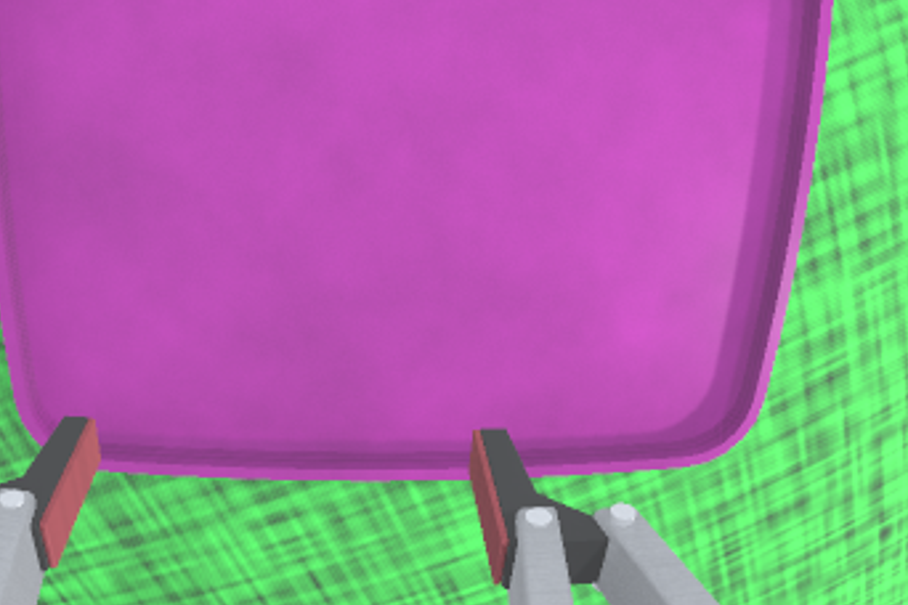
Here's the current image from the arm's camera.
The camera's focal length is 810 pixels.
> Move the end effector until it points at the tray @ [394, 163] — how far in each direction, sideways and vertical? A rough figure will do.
right: 3 centimetres and up: 3 centimetres
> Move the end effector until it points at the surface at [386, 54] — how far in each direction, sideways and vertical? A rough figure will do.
right: 3 centimetres and up: 6 centimetres
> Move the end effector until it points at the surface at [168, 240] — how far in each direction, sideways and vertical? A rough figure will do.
left: 4 centimetres and up: 0 centimetres
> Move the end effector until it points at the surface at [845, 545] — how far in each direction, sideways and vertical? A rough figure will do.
right: 25 centimetres and down: 16 centimetres
